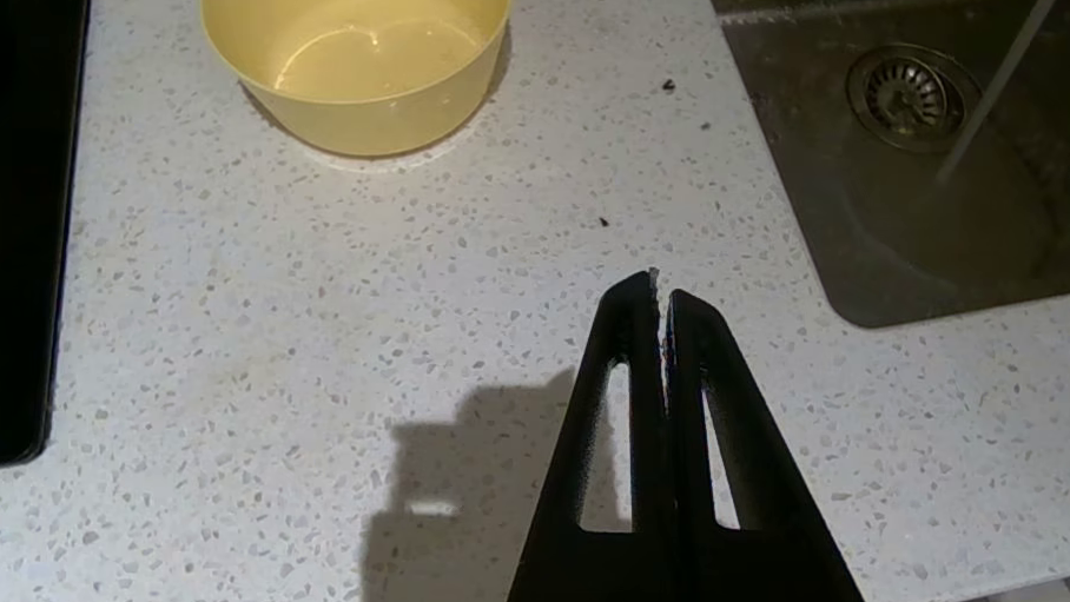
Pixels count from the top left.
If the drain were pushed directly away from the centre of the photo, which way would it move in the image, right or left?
Right.

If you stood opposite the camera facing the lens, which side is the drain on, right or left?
Left.

